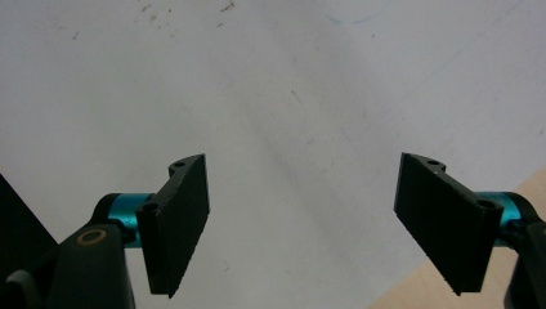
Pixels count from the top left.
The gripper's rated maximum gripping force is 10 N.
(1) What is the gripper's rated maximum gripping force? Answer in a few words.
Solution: 10 N
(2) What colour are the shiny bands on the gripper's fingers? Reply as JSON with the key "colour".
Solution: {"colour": "teal"}
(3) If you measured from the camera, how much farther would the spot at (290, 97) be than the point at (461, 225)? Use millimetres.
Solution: approx. 161 mm
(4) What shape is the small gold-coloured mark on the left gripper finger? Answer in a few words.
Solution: A ring
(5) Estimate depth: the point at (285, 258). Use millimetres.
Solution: approx. 237 mm
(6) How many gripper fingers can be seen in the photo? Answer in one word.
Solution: Two
